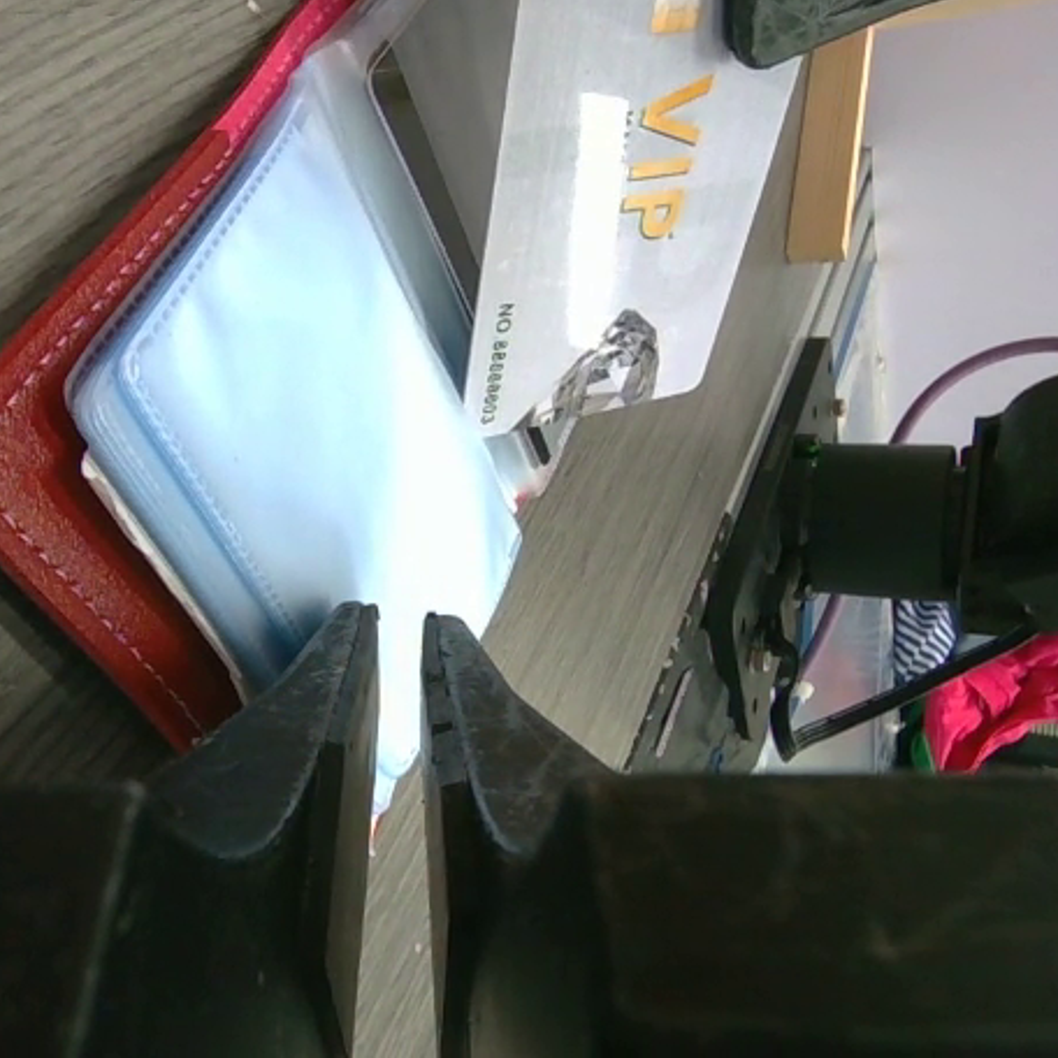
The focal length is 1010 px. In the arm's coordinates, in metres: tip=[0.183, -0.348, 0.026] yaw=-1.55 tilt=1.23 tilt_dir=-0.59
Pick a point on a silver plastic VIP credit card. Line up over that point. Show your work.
Silver plastic VIP credit card: at (639, 128)
Going straight down, the gripper lands at: (319, 622)
Error right in the image: about 0.020 m
Error up in the image: about 0.075 m
Image right, in the arm's axes = (cos(yaw), sin(yaw)) = (cos(-1.55), sin(-1.55)) = (0.021, -1.000)
Image up, in the arm's axes = (-sin(yaw), cos(yaw)) = (1.000, 0.021)
Move = error right * image right + error up * image up = 0.020 * (0.021, -1.000) + 0.075 * (1.000, 0.021) = (0.075, -0.018) m
Goal = tip + move = (0.183, -0.348) + (0.075, -0.018) = (0.258, -0.366) m
Distance to move = sqrt(0.075^2 + (-0.018)^2) = 0.077 m
Lined up to begin with (within 0.02 m)? 0.077 >= 0.02, so no
